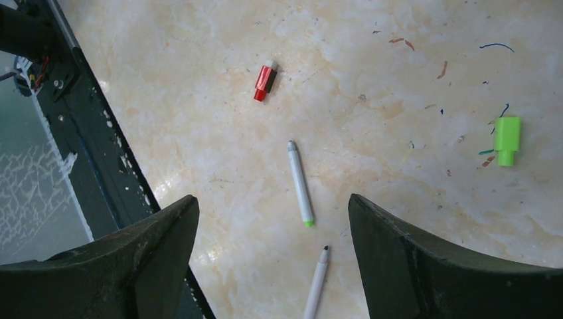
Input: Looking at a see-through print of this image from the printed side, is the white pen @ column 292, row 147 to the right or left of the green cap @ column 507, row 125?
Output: Left
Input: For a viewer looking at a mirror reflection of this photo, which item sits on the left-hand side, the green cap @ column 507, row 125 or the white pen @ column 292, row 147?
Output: The green cap
